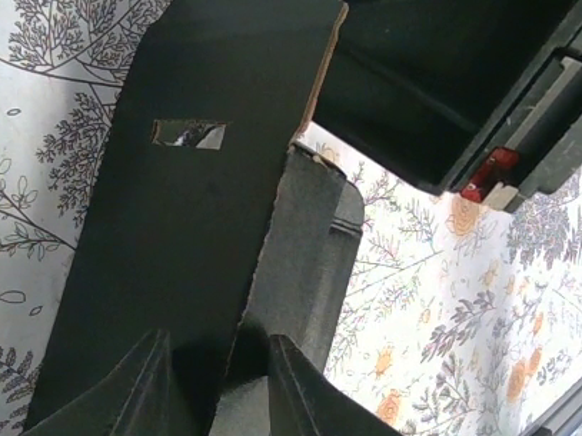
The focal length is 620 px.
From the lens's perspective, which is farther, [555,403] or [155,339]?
[555,403]

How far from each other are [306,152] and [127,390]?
73 mm

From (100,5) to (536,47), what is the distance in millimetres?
121

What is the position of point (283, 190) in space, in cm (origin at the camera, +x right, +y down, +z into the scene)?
(-0.2, -0.6, 14.2)

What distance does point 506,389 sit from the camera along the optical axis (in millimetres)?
524

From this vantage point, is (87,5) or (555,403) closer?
(87,5)

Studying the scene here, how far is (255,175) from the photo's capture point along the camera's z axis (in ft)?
0.48

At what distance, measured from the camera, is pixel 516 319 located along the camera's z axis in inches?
20.07

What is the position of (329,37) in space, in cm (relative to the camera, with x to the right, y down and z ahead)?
(0.8, -4.1, 14.6)

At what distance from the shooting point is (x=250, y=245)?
0.462 feet

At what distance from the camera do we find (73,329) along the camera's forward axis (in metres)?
0.17

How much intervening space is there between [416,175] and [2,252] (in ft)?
0.40

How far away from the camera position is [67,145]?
180 millimetres

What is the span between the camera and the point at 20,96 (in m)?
0.17

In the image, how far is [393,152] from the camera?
0.19 m

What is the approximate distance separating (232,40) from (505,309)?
38.5 cm

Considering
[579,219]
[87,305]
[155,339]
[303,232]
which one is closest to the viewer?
[155,339]

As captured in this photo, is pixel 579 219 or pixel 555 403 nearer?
pixel 579 219

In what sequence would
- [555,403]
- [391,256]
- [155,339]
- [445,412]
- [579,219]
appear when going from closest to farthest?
[155,339]
[391,256]
[445,412]
[579,219]
[555,403]

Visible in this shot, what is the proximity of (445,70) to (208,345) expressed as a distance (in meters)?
0.10

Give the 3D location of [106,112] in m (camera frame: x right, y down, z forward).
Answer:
(-0.058, -0.033, 0.189)

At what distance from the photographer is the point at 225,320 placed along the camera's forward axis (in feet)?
0.46

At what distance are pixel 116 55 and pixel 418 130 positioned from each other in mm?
94
